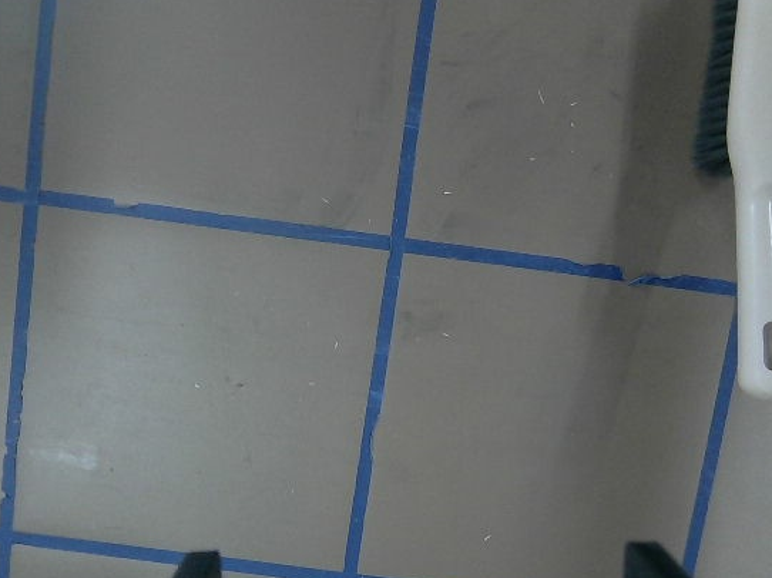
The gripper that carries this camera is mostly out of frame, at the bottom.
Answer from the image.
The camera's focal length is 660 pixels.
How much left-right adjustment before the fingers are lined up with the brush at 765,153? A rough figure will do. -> right 22 cm
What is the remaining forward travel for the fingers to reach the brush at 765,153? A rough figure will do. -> approximately 24 cm
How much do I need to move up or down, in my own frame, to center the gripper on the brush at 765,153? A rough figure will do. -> up 13 cm
